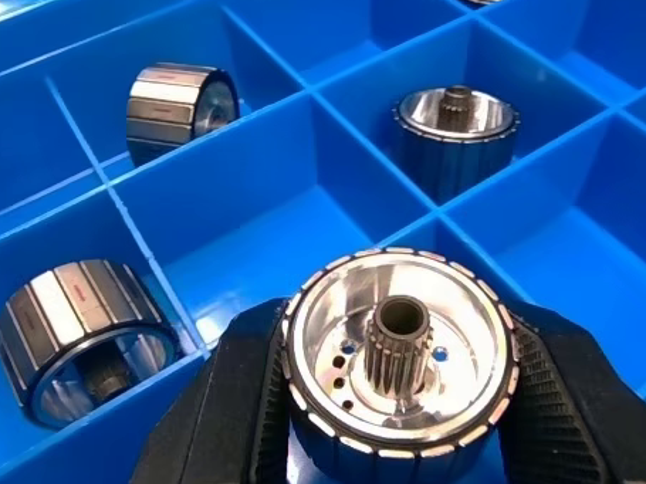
Can you tell how far the metal roller at <396, 354> is from the camera in cm?
~7.7 centimeters.
What is the depth value of point <376, 154> in cm?
~13.5 centimeters.
Please identify which of point <483, 244> and point <277, 436> is nearest the camera.
Point <277, 436>.
Give the depth of point <317, 188> relative to the camera. I need it in cm.
~16.9 centimeters.
depth from camera for point <345, 430>
I need it in cm.
~7.5 centimeters.
Could you estimate how far point <514, 22> is from the camera in cm?
~17.4 centimeters.
For this image, determine the depth of point <389, 57>. I need it in cm.
~15.3 centimeters.
